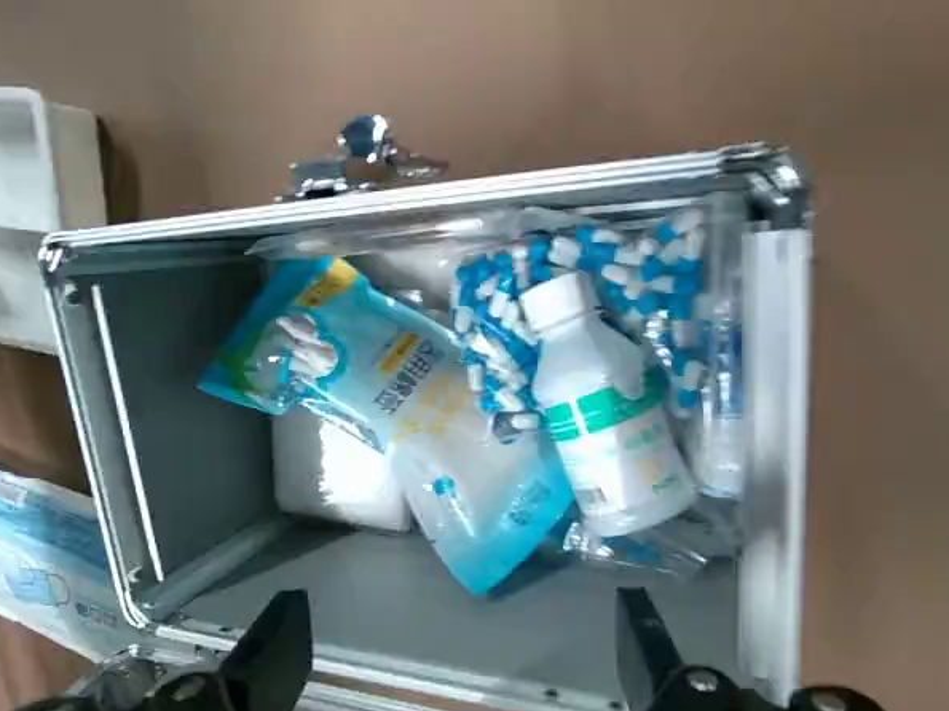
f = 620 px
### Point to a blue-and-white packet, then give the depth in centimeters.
column 409, row 383, 27 cm

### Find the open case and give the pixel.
column 181, row 429

